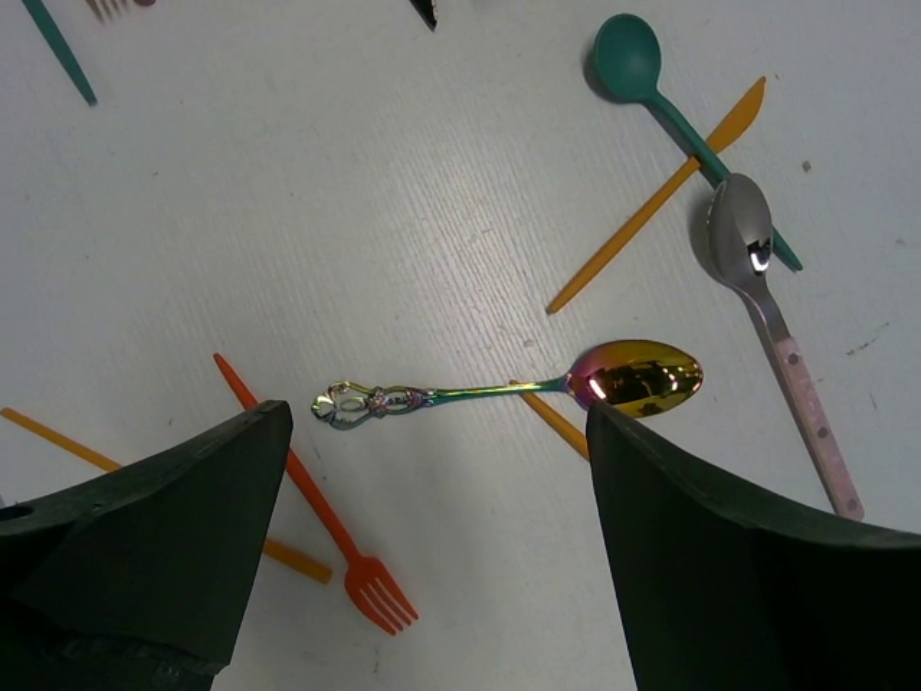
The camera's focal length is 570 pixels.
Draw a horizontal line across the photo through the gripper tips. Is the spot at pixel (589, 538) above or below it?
Below
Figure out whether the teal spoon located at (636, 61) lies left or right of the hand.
right
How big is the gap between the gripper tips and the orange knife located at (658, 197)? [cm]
23.3
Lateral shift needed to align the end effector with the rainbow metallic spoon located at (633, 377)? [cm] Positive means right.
9.6
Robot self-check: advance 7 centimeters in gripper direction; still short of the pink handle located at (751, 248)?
Yes
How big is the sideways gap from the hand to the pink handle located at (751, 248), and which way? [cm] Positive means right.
16.5
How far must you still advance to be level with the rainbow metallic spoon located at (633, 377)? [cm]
9.6
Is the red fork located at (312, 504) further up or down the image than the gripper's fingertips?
Down
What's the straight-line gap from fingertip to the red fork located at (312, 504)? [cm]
17.8
